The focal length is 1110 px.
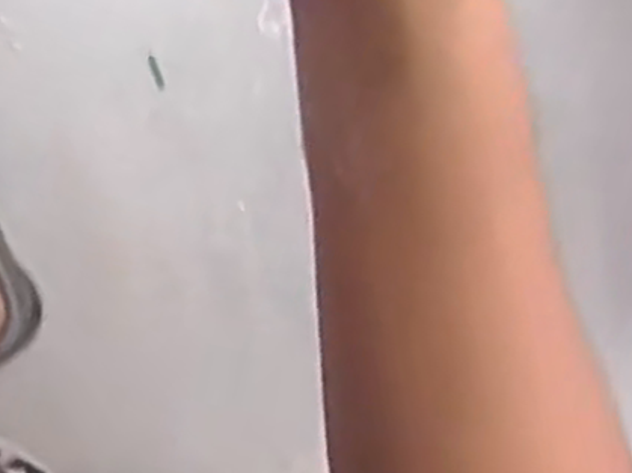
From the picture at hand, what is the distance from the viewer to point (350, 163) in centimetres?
29.7

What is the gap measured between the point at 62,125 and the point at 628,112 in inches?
15.63

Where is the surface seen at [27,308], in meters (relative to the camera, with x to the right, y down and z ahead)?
(-0.181, 0.044, 0.715)

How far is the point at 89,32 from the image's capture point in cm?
73.9

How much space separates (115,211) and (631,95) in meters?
0.373

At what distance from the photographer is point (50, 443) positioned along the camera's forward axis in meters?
0.783

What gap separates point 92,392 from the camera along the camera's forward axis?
2.545ft

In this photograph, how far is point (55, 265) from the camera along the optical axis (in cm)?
77.4

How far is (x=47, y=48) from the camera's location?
744mm

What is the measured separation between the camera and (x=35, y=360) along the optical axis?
786 millimetres

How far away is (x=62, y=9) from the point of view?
0.737m

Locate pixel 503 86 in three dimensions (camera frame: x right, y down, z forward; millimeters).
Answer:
(48, -38, 280)

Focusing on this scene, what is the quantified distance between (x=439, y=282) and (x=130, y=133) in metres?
0.476

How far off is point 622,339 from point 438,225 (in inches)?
20.92

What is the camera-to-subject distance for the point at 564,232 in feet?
2.631

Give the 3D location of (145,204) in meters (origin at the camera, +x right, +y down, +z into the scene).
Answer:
(-0.114, -0.022, 0.755)
